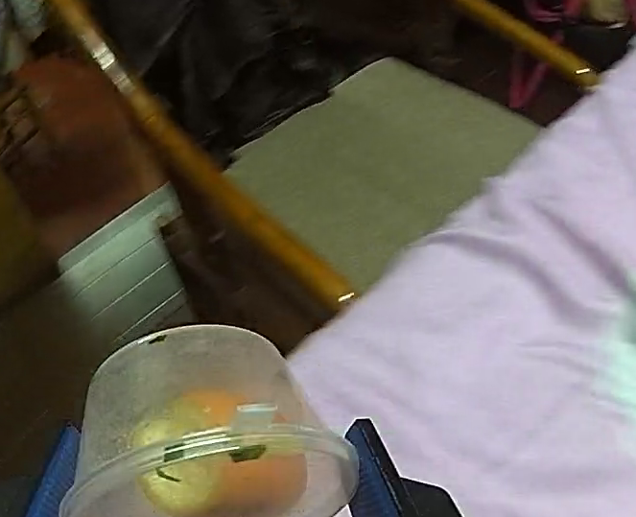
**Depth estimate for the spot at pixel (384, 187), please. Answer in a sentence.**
From the viewpoint of this photo, the spot at pixel (384, 187) is 0.807 meters away.

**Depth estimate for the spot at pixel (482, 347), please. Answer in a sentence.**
From the viewpoint of this photo, the spot at pixel (482, 347) is 0.326 meters away.

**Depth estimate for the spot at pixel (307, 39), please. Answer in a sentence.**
From the viewpoint of this photo, the spot at pixel (307, 39) is 0.876 meters away.

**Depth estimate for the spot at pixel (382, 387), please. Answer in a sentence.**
From the viewpoint of this photo, the spot at pixel (382, 387) is 0.316 meters away.

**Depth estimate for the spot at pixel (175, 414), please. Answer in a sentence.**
From the viewpoint of this photo, the spot at pixel (175, 414) is 0.104 meters away.

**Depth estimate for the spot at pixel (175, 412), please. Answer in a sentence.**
From the viewpoint of this photo, the spot at pixel (175, 412) is 0.105 meters away.

